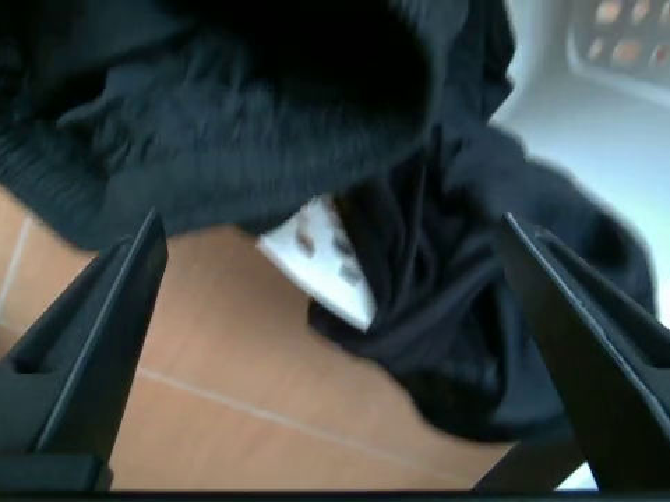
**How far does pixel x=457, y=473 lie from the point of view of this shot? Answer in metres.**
0.759 m

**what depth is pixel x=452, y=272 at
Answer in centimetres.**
21.9 cm

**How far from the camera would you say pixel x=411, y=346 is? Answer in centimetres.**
22.1 cm

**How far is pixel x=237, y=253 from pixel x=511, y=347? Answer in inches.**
14.5 in

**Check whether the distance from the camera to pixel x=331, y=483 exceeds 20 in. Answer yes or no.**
yes

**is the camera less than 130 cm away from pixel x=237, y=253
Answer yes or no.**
yes

